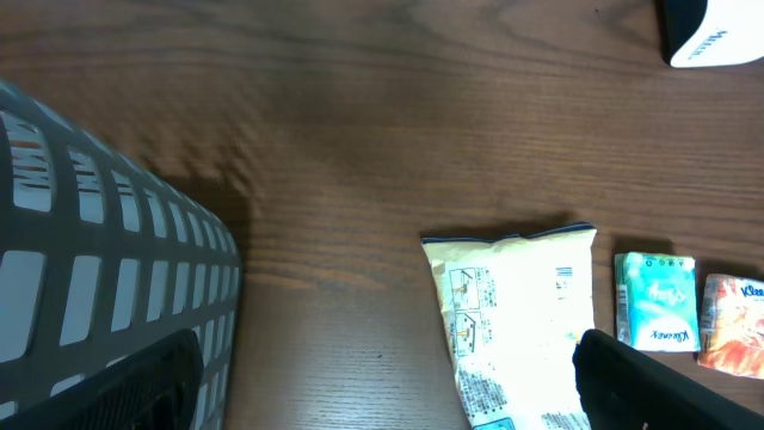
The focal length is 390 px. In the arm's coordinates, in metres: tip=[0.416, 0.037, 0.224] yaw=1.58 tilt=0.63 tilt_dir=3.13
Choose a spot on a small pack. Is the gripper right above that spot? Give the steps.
Small pack: at (733, 296)
Going straight down, the gripper lands at: (378, 303)
Gap right in the picture: about 0.272 m
Gap up in the picture: about 0.008 m
Picture right, in the arm's axes = (cos(yaw), sin(yaw)) = (cos(1.58), sin(1.58)) = (-0.009, 1.000)
Picture up, in the arm's axes = (-sin(yaw), cos(yaw)) = (-1.000, -0.009)
Move = gap right * picture right + gap up * picture up = 0.272 * (-0.009, 1.000) + 0.008 * (-1.000, -0.009) = (-0.010, 0.272) m
Target = tip + move = (0.416, 0.037) + (-0.010, 0.272) = (0.406, 0.309) m
Length of the move = sqrt((-0.010)^2 + 0.272^2) = 0.272 m
Lined up (within 0.02 m)? 0.272 >= 0.02, so no
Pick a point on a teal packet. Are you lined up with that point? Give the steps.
Teal packet: at (657, 311)
Going straight down, the gripper lands at: (378, 303)
Gap right in the picture: about 0.212 m
Gap up in the picture: about -0.003 m
Picture right, in the arm's axes = (cos(yaw), sin(yaw)) = (cos(1.58), sin(1.58)) = (-0.009, 1.000)
Picture up, in the arm's axes = (-sin(yaw), cos(yaw)) = (-1.000, -0.009)
Move = gap right * picture right + gap up * picture up = 0.212 * (-0.009, 1.000) + (-0.003) * (-1.000, -0.009) = (0.001, 0.212) m
Target = tip + move = (0.416, 0.037) + (0.001, 0.212) = (0.417, 0.249) m
Length of the move = sqrt(0.001^2 + 0.212^2) = 0.212 m
Lined up (within 0.02 m)? 0.212 >= 0.02, so no
